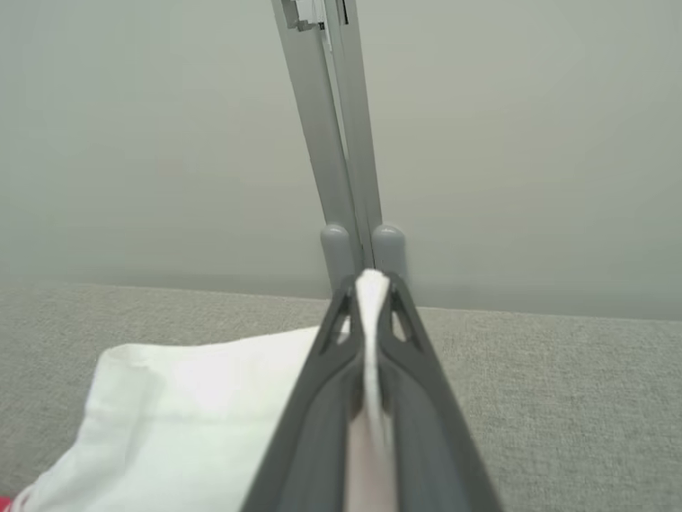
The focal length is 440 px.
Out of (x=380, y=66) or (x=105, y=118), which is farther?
(x=105, y=118)

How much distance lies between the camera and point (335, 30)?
407 mm

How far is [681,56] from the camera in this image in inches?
13.62

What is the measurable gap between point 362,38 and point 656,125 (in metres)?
0.278

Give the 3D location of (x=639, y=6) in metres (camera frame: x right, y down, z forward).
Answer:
(0.235, -0.197, 0.333)

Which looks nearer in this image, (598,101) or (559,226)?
(598,101)

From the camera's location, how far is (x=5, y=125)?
587 millimetres

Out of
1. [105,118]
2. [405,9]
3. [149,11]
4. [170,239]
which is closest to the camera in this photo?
[405,9]

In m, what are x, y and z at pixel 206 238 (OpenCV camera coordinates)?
(-0.189, -0.024, 0.628)

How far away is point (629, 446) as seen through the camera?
186 millimetres

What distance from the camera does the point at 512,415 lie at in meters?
0.206

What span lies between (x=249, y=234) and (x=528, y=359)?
43.8 centimetres

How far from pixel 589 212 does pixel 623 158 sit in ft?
0.215

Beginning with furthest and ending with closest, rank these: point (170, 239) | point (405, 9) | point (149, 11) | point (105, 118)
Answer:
point (170, 239) > point (105, 118) > point (149, 11) > point (405, 9)

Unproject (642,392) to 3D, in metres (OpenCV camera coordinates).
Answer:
(0.146, 0.066, 0.207)

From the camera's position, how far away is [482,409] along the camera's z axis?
21.1 cm

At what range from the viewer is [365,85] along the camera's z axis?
1.422ft

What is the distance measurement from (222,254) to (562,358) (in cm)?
50.1

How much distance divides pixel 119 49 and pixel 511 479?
20.87 inches

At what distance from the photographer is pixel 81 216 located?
26.04 inches

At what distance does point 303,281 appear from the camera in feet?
2.076

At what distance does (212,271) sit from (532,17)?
1.698ft

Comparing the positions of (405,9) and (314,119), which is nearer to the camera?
(405,9)
